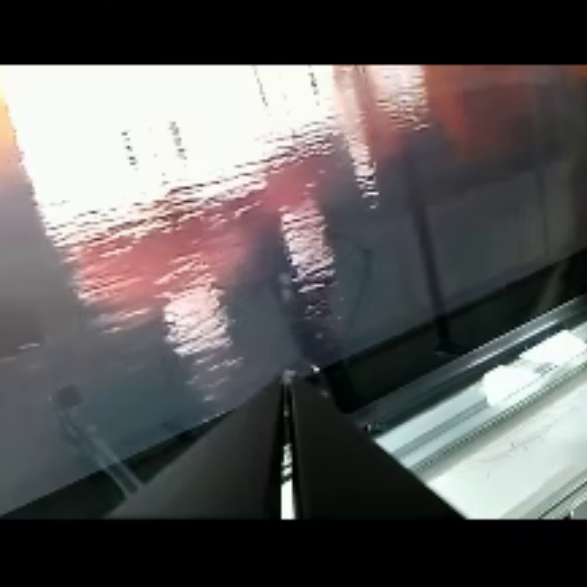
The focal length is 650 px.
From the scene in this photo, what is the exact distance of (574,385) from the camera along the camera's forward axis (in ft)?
1.754

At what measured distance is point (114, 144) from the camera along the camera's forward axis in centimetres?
32.3

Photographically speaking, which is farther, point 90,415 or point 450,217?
point 450,217

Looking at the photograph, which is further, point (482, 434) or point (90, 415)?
point (482, 434)

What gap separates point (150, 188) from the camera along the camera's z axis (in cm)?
33.4

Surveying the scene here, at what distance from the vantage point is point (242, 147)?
361mm

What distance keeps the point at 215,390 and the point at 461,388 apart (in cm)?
19.6

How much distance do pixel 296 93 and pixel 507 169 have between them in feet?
0.603

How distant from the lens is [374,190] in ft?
1.353

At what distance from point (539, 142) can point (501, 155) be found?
42 mm

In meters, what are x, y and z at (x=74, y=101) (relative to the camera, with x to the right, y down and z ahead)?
(-0.106, -0.093, 0.312)

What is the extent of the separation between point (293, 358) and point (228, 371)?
44 mm

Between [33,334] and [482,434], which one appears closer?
[33,334]

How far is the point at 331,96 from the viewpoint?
1.280 ft

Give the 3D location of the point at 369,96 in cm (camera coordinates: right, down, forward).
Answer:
(4.7, -12.2, 40.4)

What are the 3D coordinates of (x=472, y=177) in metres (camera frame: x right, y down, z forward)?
(0.124, -0.081, 0.458)

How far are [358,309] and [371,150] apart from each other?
10.0cm

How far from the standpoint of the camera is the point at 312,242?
0.390m

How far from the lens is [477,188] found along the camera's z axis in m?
0.462

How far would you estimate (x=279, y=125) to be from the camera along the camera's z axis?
373 mm

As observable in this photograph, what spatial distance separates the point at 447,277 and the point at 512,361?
9.5cm
